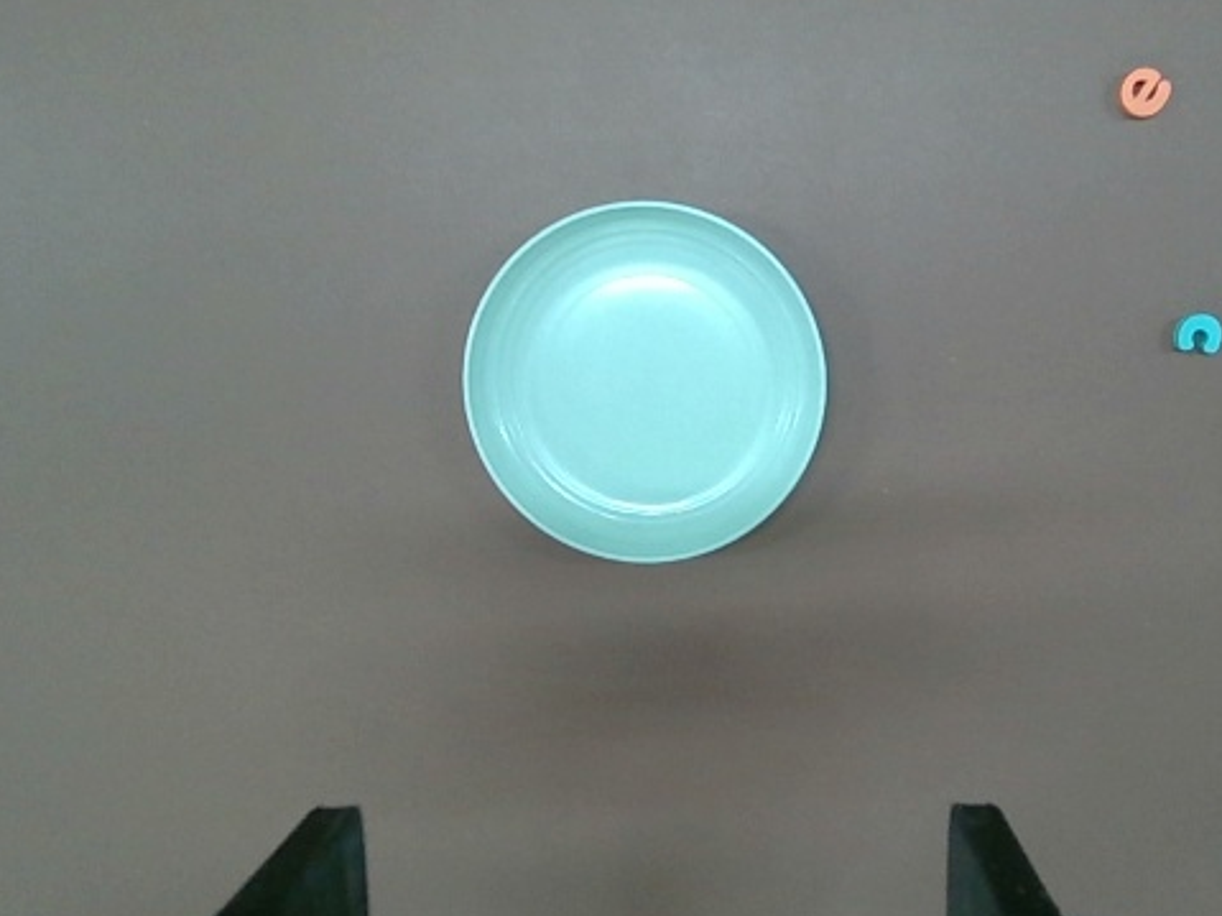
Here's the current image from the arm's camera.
narrower than 8.9 cm, the green plate at <644, 350>? Answer in JSON.
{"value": false}
Find the depth of the green plate at <644, 350>. In centimeters, please. Answer in JSON.
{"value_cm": 55.2}
